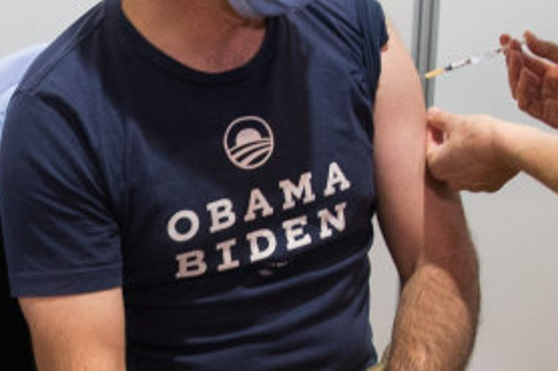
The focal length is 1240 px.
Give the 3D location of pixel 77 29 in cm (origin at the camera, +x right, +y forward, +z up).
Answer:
(-25, 155, 19)

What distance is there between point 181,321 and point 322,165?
0.26 meters

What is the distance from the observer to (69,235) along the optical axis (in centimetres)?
145

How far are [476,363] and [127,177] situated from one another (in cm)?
115

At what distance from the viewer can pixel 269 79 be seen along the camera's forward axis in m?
1.58

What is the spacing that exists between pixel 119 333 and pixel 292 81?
385mm

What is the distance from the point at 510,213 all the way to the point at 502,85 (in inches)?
10.2

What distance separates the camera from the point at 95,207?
147 cm

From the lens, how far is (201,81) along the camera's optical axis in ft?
5.04

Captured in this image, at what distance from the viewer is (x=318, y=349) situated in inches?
63.5

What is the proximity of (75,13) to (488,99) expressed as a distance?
29.7 inches

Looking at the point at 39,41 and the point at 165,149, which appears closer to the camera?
the point at 165,149

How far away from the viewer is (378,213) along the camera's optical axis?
1711 millimetres

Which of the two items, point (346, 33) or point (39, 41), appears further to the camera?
point (39, 41)

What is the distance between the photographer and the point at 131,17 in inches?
60.8

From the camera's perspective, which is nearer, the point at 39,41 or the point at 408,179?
the point at 408,179

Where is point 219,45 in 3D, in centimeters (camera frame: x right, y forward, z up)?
(-7, 157, 18)

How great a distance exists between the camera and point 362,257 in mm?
1675

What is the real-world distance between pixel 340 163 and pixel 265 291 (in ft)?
0.63

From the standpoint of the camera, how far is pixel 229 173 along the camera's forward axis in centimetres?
154

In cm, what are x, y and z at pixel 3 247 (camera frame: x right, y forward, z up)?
(-34, 157, -8)
